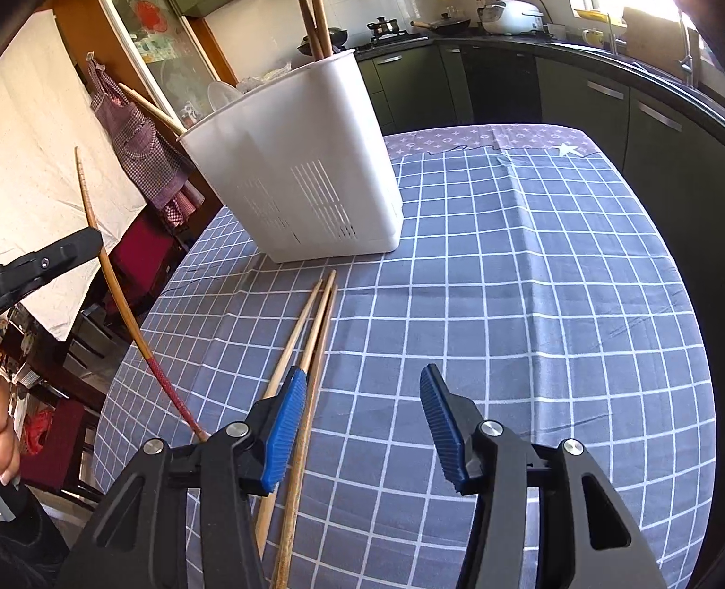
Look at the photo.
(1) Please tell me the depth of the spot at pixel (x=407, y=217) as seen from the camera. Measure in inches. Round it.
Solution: 10 inches
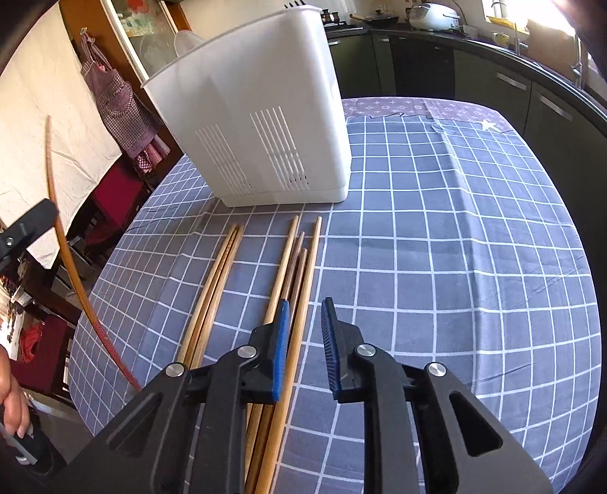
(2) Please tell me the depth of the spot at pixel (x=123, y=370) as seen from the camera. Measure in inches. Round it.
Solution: 6 inches
